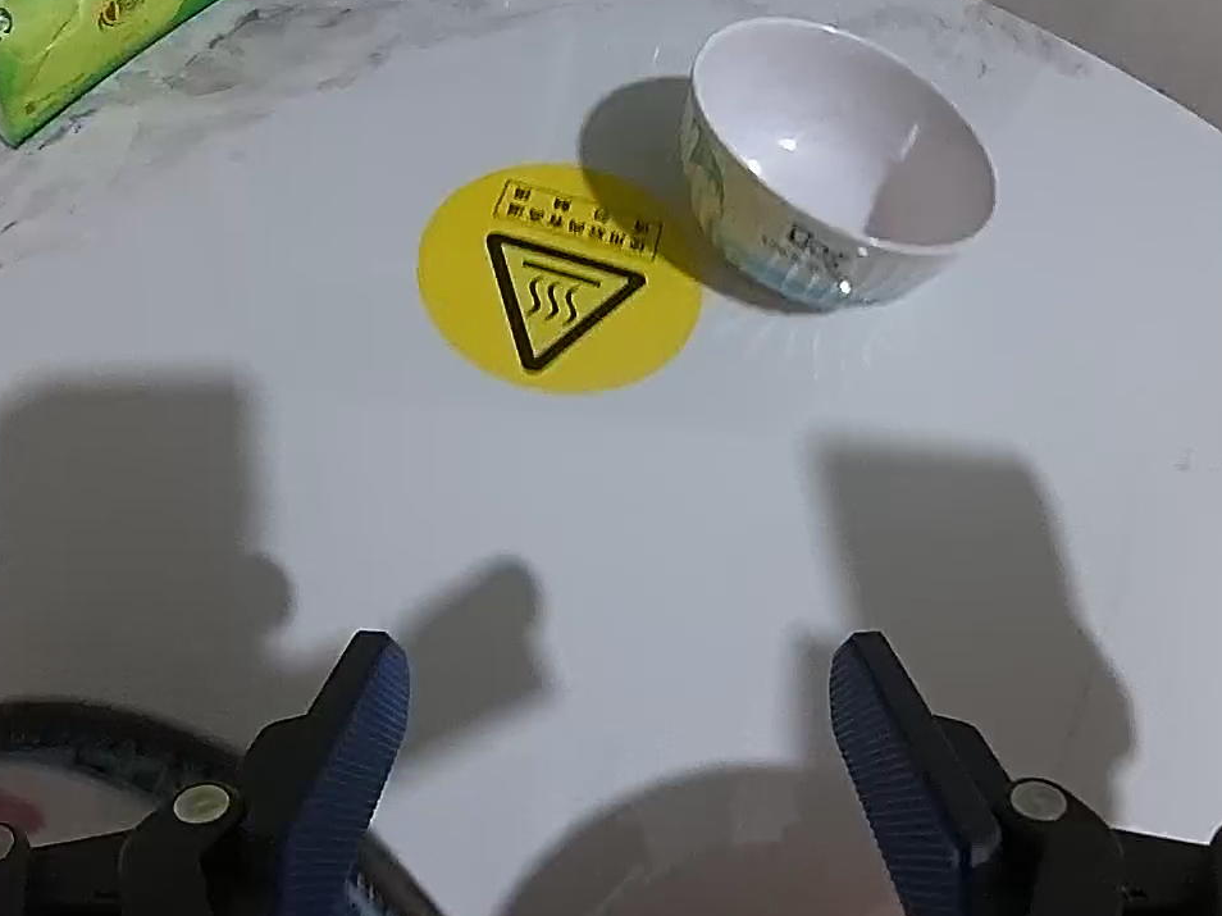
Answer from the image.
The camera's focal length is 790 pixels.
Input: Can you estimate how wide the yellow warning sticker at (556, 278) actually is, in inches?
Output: 3.8 inches
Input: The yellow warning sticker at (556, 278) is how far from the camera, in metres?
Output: 0.263 metres
